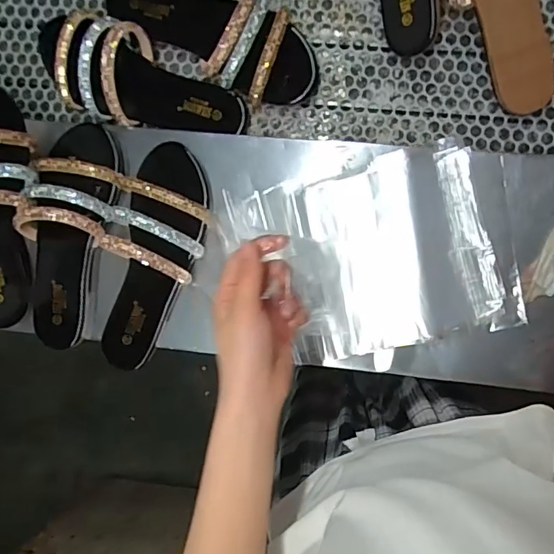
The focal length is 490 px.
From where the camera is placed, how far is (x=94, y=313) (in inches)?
23.00

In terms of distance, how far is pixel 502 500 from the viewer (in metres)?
0.283

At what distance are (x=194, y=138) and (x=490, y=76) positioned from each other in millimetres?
321

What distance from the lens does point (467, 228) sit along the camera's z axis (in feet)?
1.640

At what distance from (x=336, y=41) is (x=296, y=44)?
45mm

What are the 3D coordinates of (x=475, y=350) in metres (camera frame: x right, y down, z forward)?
(0.211, 0.078, 0.500)

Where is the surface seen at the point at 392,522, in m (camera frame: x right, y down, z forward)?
(0.074, 0.157, 0.298)

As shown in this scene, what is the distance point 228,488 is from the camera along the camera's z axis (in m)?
0.331

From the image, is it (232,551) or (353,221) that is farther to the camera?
(353,221)

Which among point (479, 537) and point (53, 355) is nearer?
point (479, 537)

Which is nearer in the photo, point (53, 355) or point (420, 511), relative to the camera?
point (420, 511)

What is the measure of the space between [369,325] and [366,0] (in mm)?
352

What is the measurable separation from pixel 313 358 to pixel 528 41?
15.24 inches

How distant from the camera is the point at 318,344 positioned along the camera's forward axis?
0.514 metres

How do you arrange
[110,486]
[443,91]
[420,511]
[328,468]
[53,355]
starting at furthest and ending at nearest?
[53,355] → [110,486] → [443,91] → [328,468] → [420,511]

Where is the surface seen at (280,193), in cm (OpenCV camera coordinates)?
(0.5, -9.0, 53.5)

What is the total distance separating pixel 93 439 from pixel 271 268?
3.976 feet

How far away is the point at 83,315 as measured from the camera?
572 millimetres

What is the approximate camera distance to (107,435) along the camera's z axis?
1386 millimetres

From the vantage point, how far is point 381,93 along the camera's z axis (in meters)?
0.544

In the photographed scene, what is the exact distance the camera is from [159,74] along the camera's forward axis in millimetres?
566

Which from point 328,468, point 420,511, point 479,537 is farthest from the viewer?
point 328,468

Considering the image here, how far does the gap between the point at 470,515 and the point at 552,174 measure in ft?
1.205
